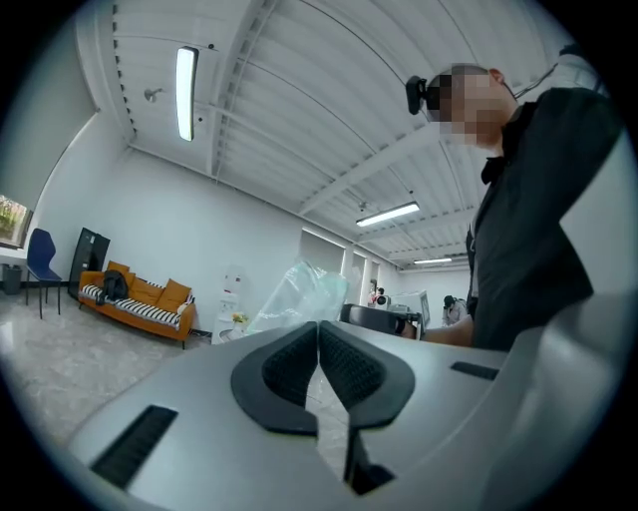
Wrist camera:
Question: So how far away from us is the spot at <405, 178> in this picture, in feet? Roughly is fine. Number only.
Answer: 6

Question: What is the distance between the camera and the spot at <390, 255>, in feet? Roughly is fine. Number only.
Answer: 17

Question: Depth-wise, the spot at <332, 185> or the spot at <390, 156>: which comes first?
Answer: spot at <390, 156>

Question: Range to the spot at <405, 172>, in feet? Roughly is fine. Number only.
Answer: 6

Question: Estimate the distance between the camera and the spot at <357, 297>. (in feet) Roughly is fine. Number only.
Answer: 15

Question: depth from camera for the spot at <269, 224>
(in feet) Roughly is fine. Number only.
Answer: 10

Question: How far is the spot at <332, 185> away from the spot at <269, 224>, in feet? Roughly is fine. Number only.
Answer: 5

